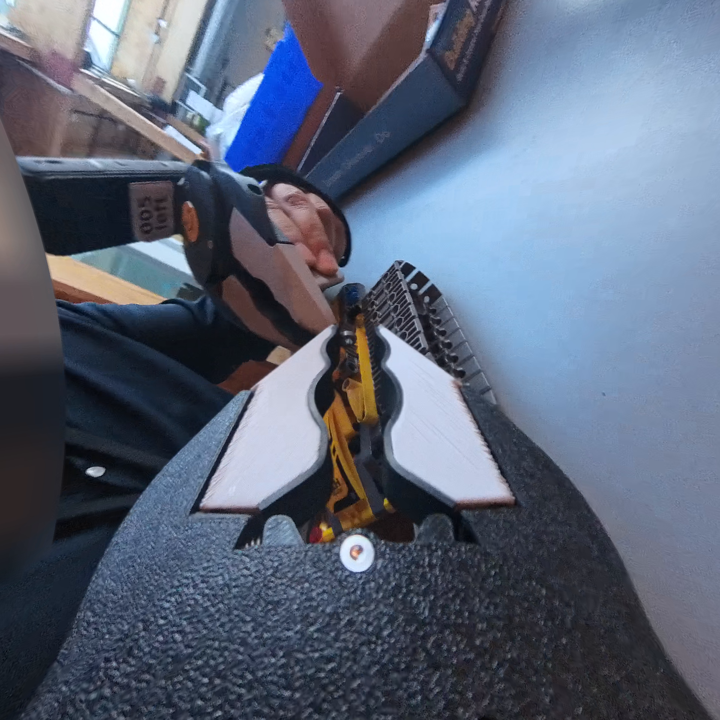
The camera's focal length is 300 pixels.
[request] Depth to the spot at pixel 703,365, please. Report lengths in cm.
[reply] ~10.3 cm
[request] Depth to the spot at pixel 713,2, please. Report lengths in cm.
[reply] ~14.6 cm
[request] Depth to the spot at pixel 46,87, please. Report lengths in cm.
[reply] ~330.3 cm
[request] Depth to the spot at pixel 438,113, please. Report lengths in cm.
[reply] ~29.9 cm
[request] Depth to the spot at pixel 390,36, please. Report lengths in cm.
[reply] ~44.9 cm
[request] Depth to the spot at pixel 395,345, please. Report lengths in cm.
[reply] ~11.8 cm
